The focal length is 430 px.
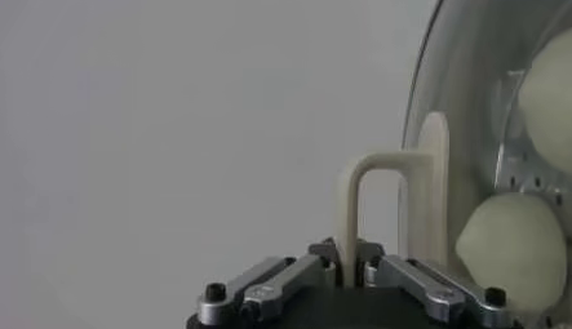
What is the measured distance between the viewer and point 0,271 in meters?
0.478

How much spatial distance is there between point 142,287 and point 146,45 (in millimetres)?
262

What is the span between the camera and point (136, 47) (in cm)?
47.4

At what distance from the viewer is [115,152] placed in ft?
1.565

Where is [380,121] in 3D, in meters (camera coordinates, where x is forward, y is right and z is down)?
(0.480, 0.109, -0.049)

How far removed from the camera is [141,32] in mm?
473

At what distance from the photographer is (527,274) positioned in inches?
8.89

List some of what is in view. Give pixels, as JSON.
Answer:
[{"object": "clear glass cover", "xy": [461, 47]}]

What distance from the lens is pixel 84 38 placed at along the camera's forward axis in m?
0.473

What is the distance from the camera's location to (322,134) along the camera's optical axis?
1.577 feet

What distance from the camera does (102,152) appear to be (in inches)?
18.77

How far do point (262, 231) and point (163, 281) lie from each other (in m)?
0.119

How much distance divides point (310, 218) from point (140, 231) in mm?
185

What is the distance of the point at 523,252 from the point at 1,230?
496mm

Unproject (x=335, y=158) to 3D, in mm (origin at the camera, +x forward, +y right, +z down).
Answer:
(482, 57, -8)
